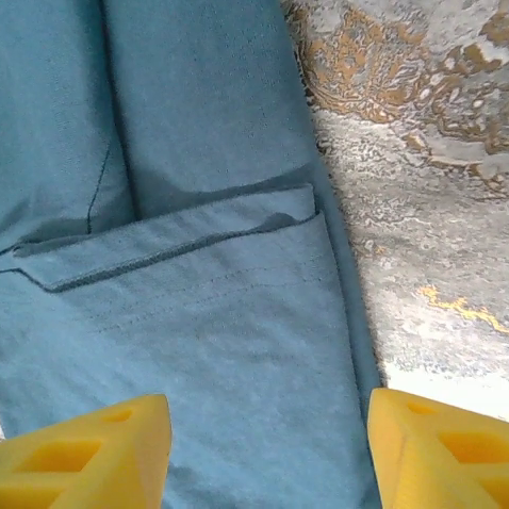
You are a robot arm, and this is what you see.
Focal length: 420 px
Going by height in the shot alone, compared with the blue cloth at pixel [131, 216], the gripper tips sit lower.
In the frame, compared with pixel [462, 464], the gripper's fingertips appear higher.
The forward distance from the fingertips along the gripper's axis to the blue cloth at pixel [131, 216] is 3.5 in.
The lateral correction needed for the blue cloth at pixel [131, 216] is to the left.
